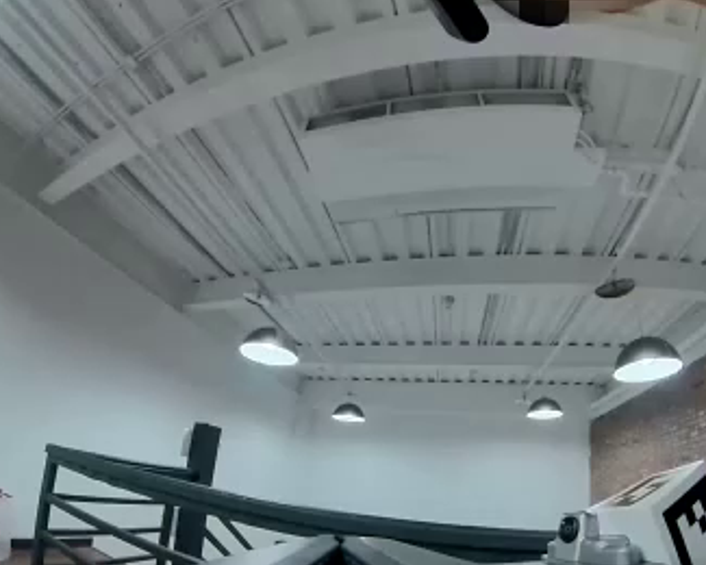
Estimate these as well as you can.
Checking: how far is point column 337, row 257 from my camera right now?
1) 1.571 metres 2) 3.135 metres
2
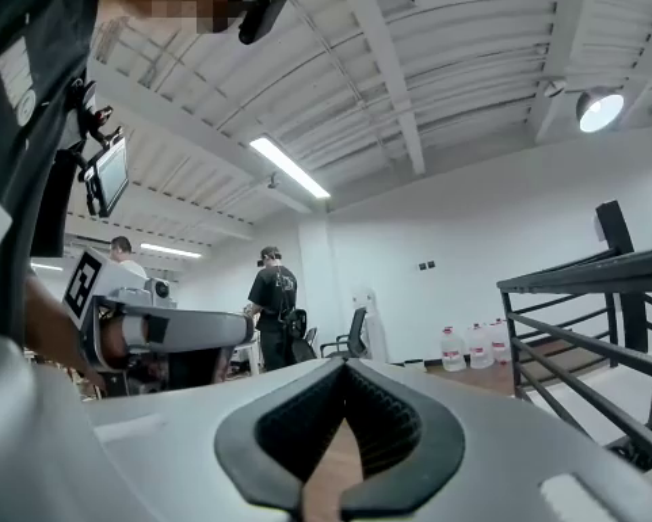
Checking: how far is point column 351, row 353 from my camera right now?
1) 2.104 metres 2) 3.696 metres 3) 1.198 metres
1
